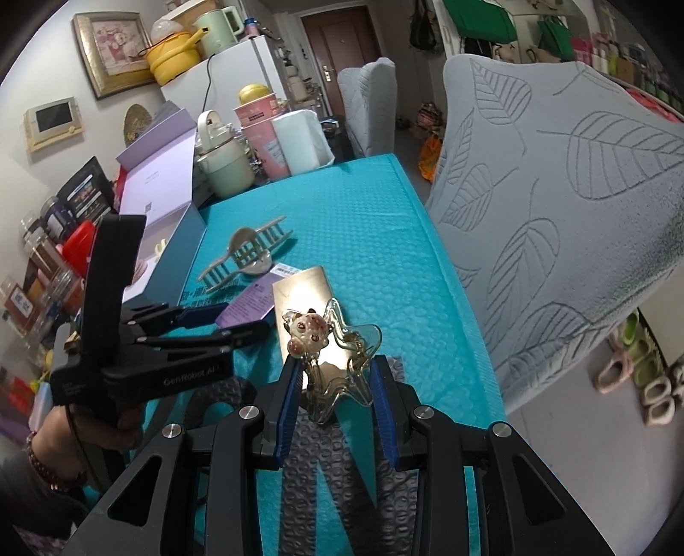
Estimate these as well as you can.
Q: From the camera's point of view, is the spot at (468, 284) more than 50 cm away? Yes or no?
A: No.
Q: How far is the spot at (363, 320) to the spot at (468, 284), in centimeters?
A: 17.1 cm.
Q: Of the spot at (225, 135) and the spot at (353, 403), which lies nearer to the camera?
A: The spot at (353, 403).
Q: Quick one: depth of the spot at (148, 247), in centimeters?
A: 41.7 cm.
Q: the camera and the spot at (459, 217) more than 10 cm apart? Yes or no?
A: Yes.
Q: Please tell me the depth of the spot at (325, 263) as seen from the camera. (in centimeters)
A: 26.4 cm.
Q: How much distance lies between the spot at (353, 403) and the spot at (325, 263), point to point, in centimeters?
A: 14.5 cm.
